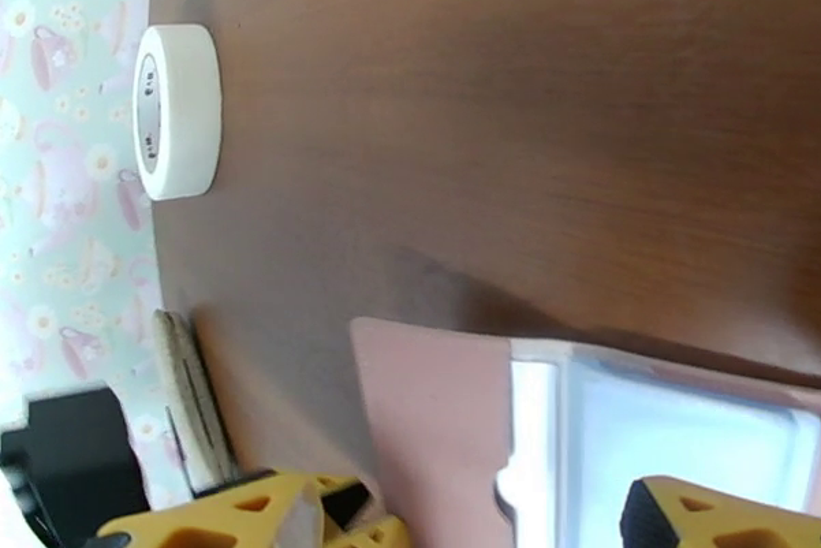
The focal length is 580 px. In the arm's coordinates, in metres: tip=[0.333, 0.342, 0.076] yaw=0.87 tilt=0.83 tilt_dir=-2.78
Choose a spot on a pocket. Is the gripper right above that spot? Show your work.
Pocket: pixel (667, 433)
Where the gripper would land: (663, 389)
Gap right in the picture: about 0.003 m
Gap up in the picture: about -0.011 m
Picture right, in the arm's axes = (cos(yaw), sin(yaw)) = (cos(0.87), sin(0.87)) = (0.645, 0.764)
Picture up, in the arm's axes = (-sin(yaw), cos(yaw)) = (-0.764, 0.645)
Move = gap right * picture right + gap up * picture up = 0.003 * (0.645, 0.764) + (-0.011) * (-0.764, 0.645) = (0.010, -0.005) m
New position = tip + move = (0.333, 0.342) + (0.010, -0.005) = (0.343, 0.337) m
Length of the move = sqrt(0.010^2 + (-0.005)^2) = 0.011 m
Lined up (within 0.02 m)? 0.011 < 0.02, so yes
